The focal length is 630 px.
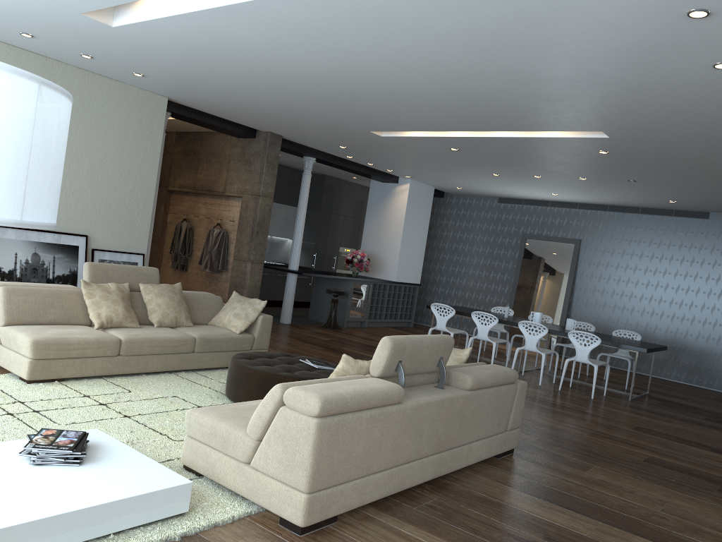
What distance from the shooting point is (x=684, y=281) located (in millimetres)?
10945

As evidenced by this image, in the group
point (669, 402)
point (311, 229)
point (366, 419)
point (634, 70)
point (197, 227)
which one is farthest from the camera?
point (311, 229)

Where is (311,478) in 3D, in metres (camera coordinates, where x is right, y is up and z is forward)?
(-0.24, -1.01, 3.05)

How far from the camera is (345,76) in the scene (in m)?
5.76

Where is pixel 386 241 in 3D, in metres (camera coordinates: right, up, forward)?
(0.52, 0.59, 12.68)

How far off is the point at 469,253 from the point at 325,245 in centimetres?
322

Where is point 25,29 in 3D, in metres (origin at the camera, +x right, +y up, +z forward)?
(-3.11, 2.24, 5.79)

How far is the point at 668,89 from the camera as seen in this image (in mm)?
4789

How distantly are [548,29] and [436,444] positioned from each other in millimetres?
2735

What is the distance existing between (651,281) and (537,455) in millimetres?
7384

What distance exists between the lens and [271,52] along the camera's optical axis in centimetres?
536

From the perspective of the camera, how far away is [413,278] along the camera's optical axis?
512 inches

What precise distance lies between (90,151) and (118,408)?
151 inches

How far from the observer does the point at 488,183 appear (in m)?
11.4

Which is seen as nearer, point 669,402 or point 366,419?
point 366,419

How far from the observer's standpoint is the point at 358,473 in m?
3.35

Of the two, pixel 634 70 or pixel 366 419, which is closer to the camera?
pixel 366 419

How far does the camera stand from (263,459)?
10.6 ft

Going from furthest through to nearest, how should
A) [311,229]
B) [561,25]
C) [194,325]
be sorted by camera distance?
[311,229] → [194,325] → [561,25]

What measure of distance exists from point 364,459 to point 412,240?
378 inches

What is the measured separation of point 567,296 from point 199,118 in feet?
24.7

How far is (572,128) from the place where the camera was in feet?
21.1

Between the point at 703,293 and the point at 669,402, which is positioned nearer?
the point at 669,402
